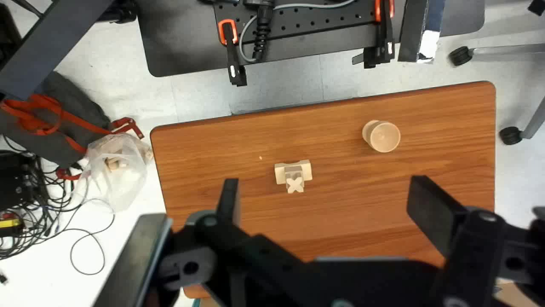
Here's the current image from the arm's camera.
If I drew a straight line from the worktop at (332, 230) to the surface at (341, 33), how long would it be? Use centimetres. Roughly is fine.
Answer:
The distance is about 35 cm.
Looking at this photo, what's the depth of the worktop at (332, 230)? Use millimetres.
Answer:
Roughly 577 mm.
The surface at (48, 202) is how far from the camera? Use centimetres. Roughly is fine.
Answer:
138 cm.
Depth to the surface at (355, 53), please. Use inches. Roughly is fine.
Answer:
I'd estimate 48 in.
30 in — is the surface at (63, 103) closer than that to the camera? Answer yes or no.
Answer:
No.
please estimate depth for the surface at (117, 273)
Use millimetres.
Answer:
The depth is 87 mm.
